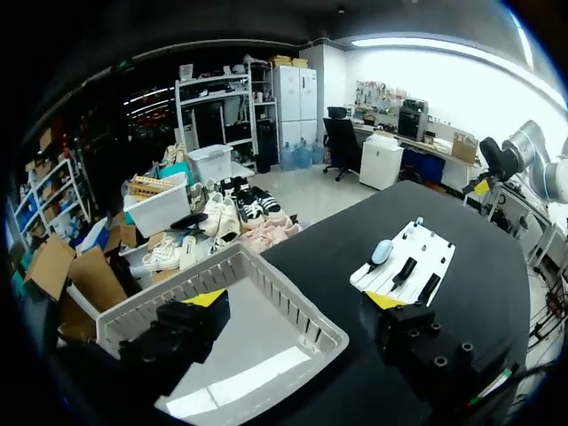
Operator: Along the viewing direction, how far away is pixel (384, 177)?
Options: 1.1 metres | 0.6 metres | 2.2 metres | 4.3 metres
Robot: 2.2 metres
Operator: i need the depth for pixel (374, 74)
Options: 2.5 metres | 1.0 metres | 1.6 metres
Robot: 2.5 metres
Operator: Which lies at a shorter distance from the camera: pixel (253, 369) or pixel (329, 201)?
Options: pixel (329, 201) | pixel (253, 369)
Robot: pixel (253, 369)
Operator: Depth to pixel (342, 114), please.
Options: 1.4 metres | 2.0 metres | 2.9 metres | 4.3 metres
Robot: 2.0 metres
